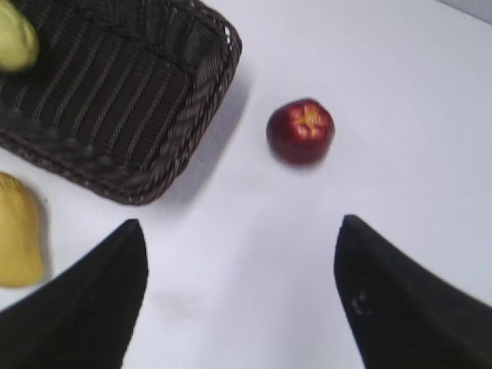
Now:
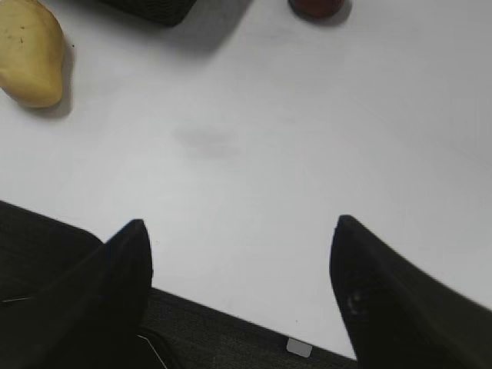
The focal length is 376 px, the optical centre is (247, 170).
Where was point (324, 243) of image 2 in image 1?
out of view
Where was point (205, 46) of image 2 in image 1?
[181, 199]
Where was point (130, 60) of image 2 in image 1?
[106, 217]
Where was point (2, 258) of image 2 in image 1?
out of view
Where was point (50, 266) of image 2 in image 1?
hidden
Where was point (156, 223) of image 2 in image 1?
out of view
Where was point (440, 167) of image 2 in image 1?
hidden
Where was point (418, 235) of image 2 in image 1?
out of view
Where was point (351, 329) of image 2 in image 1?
on the gripper
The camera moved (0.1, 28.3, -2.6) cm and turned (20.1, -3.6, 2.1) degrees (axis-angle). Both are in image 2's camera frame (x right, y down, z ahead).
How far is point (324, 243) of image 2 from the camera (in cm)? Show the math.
In image 1: out of view, so can't triangulate
Estimated depth ≈ 30.0 cm
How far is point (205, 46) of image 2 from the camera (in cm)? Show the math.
In image 1: (181, 199)
Lens distortion: small
Without the rotation = (181, 199) rotated by (-20.1, 3.6, -2.1) degrees = (204, 343)
Shift in y = 343 - 46 = 297 px
Pixels from centre = 343 - 170 = 173 px
Depth = (focal length × move down - pixels from centre × move ahead) / shift = (376 × 28.3 - 173 × (-2.6)) / 297 = (10640.8 - (-449.8)) / 297 = 11090.6 / 297 = 37.3 cm
